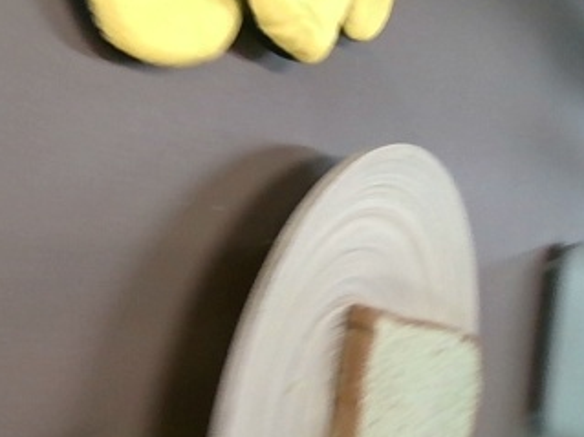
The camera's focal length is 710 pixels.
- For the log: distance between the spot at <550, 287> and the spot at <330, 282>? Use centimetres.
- Close to 70.2 centimetres.
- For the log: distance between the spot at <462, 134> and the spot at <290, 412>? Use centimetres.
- Close to 32.6 centimetres.
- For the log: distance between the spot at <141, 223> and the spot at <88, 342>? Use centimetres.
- Close to 4.8 centimetres.
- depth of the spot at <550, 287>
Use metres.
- About 0.972 metres.
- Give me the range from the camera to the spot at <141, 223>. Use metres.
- I'd say 0.258 metres.
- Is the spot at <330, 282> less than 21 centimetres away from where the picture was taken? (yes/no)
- no
